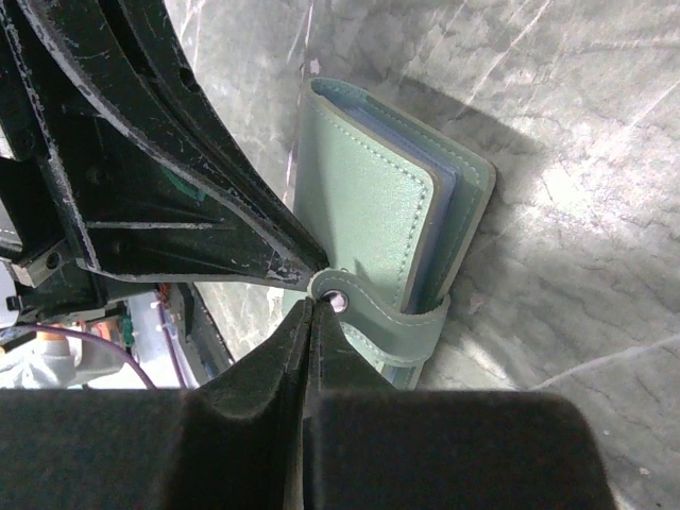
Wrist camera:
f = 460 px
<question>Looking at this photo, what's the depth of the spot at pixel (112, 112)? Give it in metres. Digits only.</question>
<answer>0.125</answer>
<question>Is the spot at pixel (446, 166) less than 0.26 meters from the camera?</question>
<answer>Yes.</answer>
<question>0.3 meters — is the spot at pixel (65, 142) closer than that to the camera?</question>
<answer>Yes.</answer>
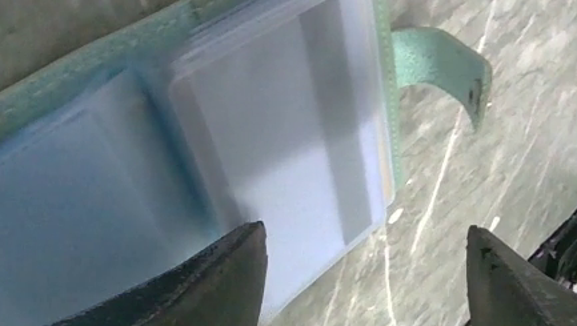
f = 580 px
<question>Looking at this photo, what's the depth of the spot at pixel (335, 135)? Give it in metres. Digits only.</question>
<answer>0.164</answer>
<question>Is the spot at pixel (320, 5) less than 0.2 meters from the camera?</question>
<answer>Yes.</answer>
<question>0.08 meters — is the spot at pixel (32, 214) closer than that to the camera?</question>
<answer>No.</answer>
